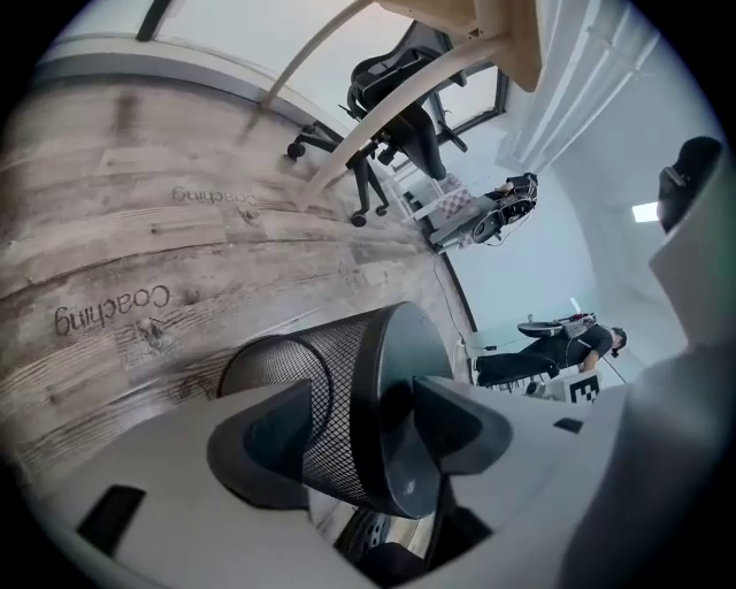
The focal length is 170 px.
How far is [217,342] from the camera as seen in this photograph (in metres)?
0.229

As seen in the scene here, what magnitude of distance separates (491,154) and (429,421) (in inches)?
127.50

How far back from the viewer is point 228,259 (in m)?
0.283

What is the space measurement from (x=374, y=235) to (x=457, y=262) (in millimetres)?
2480

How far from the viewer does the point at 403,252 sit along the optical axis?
1137 mm

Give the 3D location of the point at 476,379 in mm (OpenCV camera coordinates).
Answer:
(1241, 899, 1597)

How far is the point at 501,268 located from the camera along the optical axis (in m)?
2.386

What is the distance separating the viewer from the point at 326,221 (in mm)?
575

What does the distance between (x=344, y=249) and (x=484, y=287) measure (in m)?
2.933

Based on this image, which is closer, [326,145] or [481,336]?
[326,145]

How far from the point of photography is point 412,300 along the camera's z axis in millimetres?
952

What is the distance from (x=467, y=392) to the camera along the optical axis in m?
0.075

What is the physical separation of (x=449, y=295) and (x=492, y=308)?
1370 mm

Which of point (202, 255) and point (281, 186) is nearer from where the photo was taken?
point (202, 255)

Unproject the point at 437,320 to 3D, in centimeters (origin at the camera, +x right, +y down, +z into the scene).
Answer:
(55.7, 17.5, 123.2)

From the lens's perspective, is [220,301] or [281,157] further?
[281,157]

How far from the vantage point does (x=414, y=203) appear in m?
2.476
